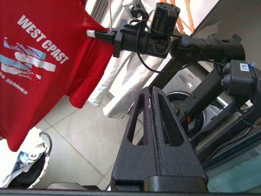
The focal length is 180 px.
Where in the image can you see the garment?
(15, 68)

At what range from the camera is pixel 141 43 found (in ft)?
1.538

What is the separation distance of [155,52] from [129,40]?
0.246ft

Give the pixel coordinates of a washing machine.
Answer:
[186,87]

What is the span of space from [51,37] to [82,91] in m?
0.194

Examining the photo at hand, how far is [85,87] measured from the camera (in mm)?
589

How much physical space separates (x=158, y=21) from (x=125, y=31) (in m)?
0.086

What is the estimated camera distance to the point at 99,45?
525 millimetres

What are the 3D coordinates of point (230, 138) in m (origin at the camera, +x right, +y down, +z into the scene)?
(0.139, 0.056, 0.243)

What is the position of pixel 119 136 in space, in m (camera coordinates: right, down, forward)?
(-0.115, 0.384, 1.757)

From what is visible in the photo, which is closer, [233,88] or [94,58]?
[233,88]

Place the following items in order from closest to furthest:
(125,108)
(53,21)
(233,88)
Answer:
(233,88)
(53,21)
(125,108)

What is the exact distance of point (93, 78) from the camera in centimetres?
58.2

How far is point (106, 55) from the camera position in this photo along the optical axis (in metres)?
0.543

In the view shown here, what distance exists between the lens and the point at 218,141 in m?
0.256

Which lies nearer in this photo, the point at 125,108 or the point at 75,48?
the point at 75,48

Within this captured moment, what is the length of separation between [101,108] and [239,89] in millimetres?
1769

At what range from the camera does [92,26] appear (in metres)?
0.482

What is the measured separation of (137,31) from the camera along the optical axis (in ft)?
1.506
